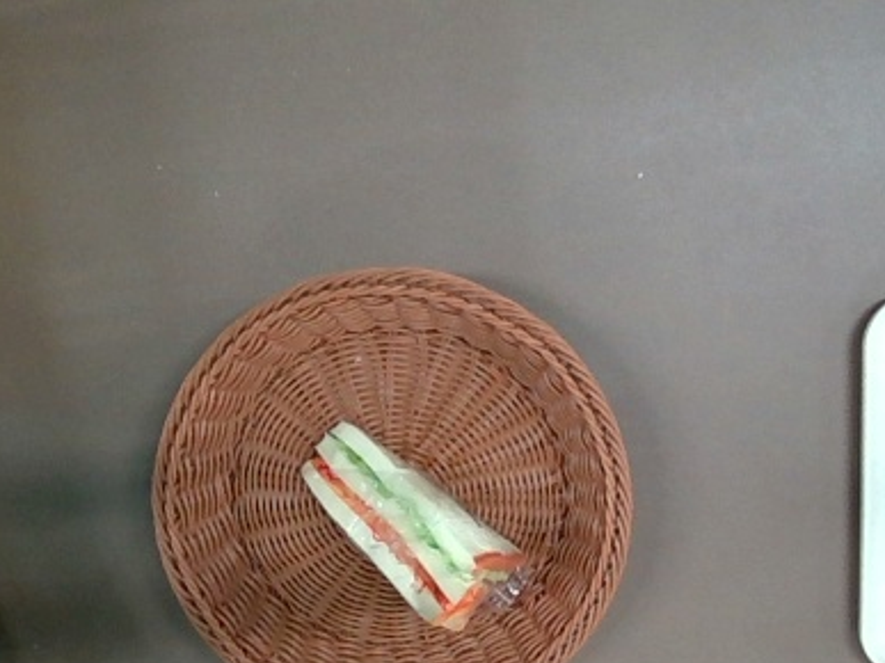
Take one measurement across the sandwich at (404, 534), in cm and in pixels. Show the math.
Real size ≈ 5.7 cm
Edges: (380, 568), (439, 489)
Size in pixels = √((439 − 380)² + (568 − 489)²) = 99 px
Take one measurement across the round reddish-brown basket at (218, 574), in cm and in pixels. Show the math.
Real size ≈ 29.2 cm
Edges: (154, 500), (632, 500)
Size in pixels = 632 − 154 = 478 px
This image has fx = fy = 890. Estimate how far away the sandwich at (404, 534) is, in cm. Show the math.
Distance from the camera = focal length × real size / size in pixels = 890 × 5.7 / 99 = 51.2 cm
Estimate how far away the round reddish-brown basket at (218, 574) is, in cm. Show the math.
Distance from the camera = focal length × real size / size in pixels = 890 × 29.2 / 478 = 54.4 cm
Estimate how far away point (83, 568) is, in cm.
60.4
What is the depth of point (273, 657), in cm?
57.7
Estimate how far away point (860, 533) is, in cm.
60.5
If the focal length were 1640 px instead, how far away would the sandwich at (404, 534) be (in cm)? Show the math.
Distance from the camera = focal length × real size / size in pixels = 1640 × 5.7 / 99 = 94.4 cm
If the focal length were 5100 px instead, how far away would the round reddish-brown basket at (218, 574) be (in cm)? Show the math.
Distance from the camera = focal length × real size / size in pixels = 5100 × 29.2 / 478 = 311.5 cm
